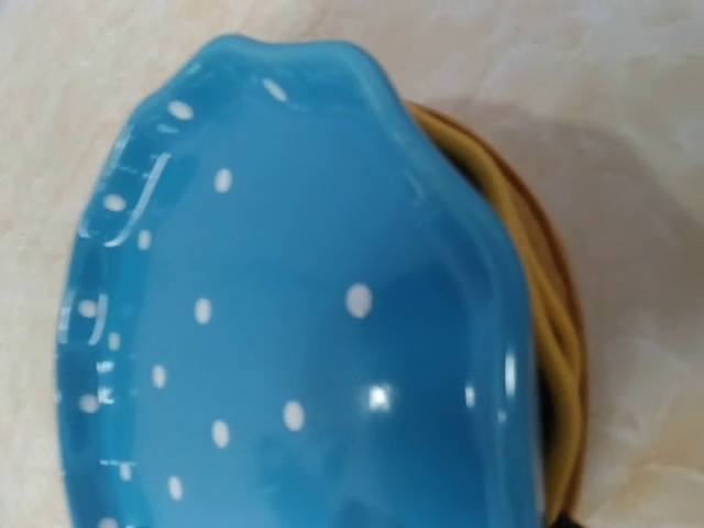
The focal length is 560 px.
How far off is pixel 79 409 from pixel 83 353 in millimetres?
22

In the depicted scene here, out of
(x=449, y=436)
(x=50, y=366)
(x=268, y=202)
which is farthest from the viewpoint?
(x=50, y=366)

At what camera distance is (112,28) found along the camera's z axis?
0.311 meters

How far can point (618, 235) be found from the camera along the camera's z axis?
15.5 centimetres

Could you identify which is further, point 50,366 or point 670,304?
point 50,366

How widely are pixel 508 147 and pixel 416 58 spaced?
5.0 cm

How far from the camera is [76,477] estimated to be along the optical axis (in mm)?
195

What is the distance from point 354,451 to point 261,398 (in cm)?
3.2

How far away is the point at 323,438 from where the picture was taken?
0.412 ft

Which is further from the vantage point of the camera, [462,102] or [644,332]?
[462,102]

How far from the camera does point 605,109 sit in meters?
0.158

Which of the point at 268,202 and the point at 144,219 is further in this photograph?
the point at 144,219

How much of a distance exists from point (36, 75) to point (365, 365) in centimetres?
37.3

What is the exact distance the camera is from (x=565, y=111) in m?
0.165

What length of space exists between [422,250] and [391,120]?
2.6 cm

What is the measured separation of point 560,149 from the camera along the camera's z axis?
0.165 meters

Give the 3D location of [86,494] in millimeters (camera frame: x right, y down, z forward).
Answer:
(-98, 87, 192)

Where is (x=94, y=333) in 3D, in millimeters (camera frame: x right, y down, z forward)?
(-97, 27, 204)

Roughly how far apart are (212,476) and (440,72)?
0.152 m

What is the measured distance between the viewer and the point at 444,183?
93 mm

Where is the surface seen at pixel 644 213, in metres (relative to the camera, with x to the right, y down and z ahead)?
(0.086, -0.015, 0.151)

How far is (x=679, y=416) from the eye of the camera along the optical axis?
142mm

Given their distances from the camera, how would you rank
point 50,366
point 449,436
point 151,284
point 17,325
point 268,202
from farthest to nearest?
1. point 17,325
2. point 50,366
3. point 151,284
4. point 268,202
5. point 449,436
